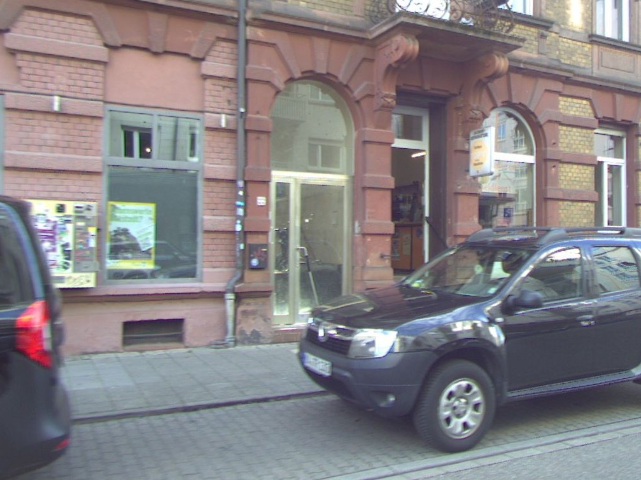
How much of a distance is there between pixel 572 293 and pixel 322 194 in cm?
651

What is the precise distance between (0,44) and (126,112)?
1.72 m

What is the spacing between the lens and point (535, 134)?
37.2ft

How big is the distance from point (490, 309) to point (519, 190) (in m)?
7.63

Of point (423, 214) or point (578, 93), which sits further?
point (578, 93)

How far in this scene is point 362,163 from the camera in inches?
383

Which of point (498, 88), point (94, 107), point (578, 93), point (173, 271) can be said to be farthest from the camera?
point (578, 93)

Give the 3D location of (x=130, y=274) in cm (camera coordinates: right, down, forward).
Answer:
(-246, 43, 834)

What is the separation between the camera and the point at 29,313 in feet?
12.1

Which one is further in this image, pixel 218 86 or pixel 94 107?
pixel 218 86

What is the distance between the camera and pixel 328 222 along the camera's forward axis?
11.2 m

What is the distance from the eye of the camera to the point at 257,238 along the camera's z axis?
8959 millimetres

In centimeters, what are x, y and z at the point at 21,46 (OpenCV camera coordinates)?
(-363, -227, 784)

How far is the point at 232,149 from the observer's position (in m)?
8.96

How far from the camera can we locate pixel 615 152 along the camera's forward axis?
1275cm

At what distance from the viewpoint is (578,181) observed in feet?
38.9

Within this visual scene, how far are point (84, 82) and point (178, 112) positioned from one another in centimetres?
130

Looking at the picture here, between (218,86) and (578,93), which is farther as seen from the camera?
(578,93)

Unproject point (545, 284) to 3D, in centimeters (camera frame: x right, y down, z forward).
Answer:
(211, 40, 576)

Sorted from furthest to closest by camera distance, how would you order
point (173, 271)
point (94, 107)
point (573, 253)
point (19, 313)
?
point (173, 271), point (94, 107), point (573, 253), point (19, 313)

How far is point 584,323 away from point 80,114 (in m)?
6.40

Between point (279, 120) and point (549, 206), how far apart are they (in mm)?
5831

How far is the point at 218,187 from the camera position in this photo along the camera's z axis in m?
8.86
